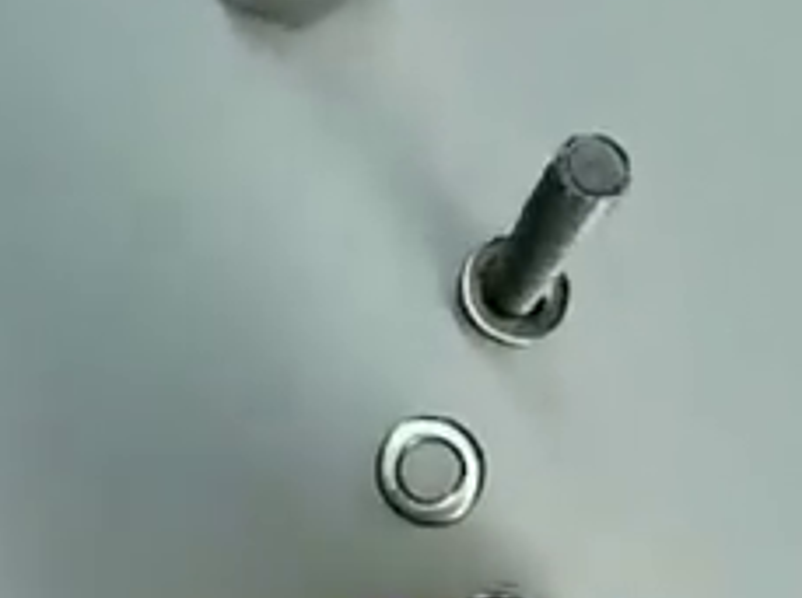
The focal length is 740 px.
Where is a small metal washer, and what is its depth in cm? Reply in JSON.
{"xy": [422, 445], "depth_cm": 13.1}
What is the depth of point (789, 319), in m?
0.146
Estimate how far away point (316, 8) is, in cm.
15.2
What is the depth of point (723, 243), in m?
0.149
